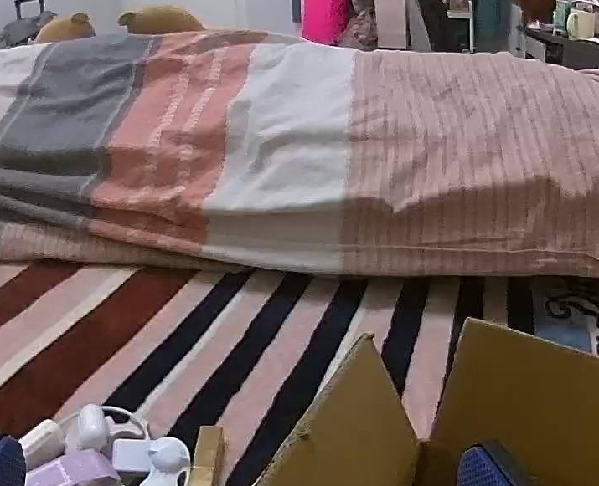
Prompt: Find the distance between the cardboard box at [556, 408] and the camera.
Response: 225 millimeters

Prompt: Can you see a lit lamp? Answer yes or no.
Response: no

